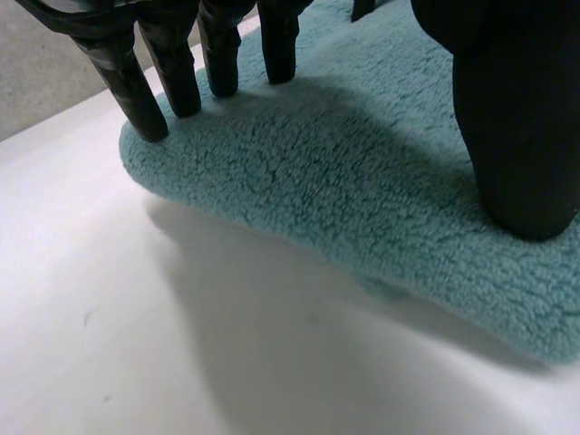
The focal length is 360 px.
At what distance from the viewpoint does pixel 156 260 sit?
0.188 meters

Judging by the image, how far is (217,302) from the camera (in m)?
0.156

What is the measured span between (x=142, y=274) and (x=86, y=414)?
68 millimetres

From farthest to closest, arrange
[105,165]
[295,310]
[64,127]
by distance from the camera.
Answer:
[64,127] → [105,165] → [295,310]

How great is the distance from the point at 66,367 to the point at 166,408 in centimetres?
5.8

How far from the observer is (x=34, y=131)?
1.660 ft

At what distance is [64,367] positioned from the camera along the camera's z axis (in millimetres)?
151

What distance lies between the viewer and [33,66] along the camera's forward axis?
0.520 metres

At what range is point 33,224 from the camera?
0.266 meters

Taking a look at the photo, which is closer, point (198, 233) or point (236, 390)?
point (236, 390)

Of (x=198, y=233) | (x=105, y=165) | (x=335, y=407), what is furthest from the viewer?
(x=105, y=165)

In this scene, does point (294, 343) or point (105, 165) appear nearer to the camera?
point (294, 343)

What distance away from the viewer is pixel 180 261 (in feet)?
0.598

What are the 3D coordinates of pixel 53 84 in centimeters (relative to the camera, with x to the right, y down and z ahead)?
(-36.5, -20.9, 54.1)

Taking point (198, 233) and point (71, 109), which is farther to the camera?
point (71, 109)

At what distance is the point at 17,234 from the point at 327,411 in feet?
0.872

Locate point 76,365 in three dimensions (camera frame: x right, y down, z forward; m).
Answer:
(-0.091, 0.062, 0.150)

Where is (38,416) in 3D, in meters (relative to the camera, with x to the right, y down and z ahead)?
(-0.098, 0.076, 0.137)

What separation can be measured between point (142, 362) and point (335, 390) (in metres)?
0.078

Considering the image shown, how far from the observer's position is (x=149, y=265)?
0.614 ft

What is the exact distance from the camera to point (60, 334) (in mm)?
167

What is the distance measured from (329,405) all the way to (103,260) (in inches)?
6.03

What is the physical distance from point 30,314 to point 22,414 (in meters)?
0.062
